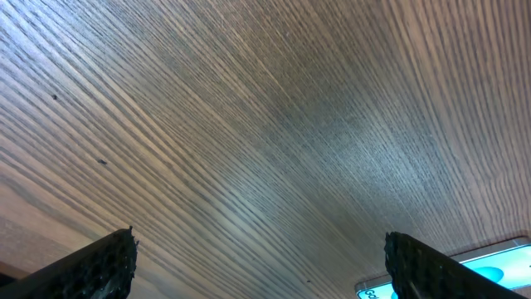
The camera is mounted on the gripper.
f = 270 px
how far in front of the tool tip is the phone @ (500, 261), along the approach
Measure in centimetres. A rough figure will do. 9 centimetres
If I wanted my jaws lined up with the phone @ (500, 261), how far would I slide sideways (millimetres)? right: 195 millimetres
